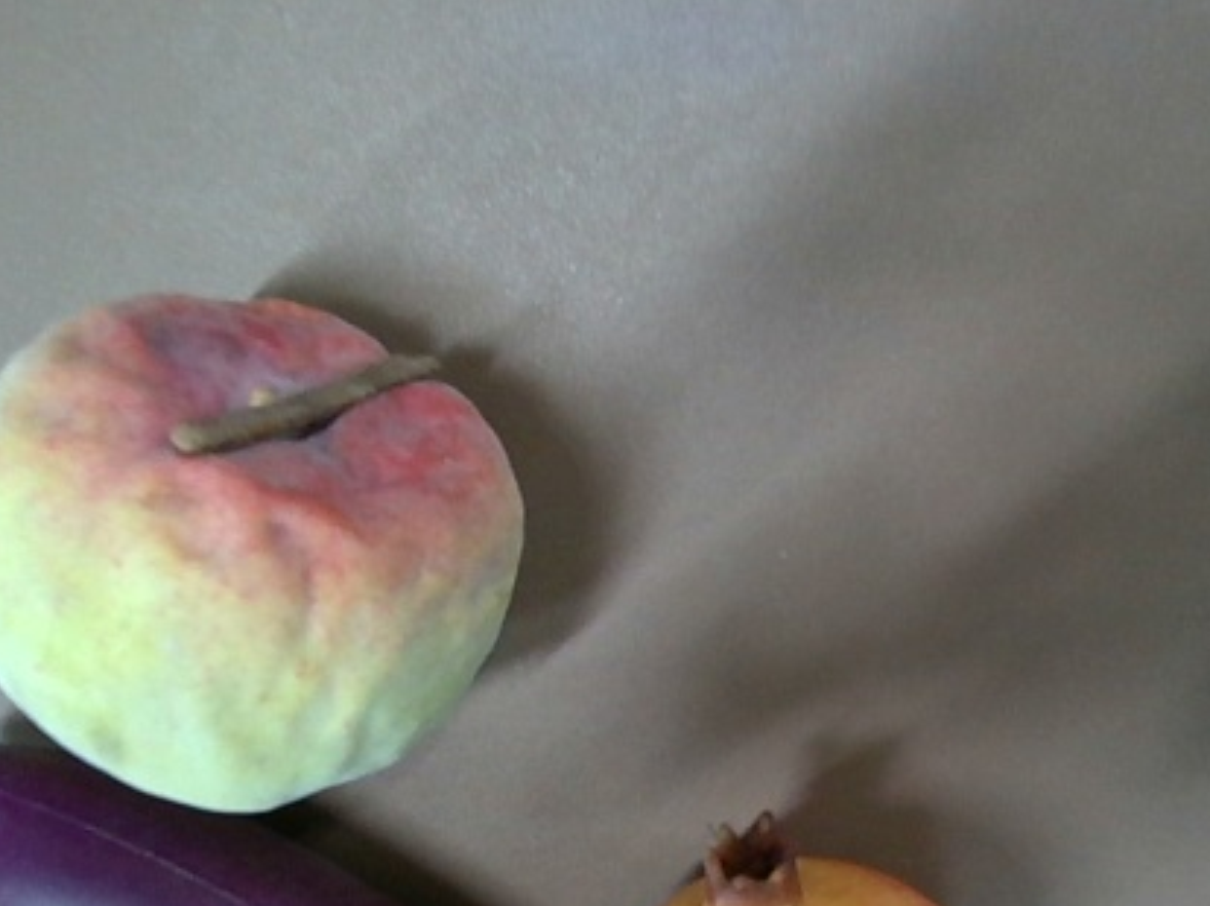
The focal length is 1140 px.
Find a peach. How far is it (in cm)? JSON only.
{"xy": [232, 600], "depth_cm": 14.0}
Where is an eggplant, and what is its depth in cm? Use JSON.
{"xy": [141, 901], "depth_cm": 19.4}
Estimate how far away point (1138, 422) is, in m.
0.19
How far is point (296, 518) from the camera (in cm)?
14.4
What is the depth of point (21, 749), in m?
0.21
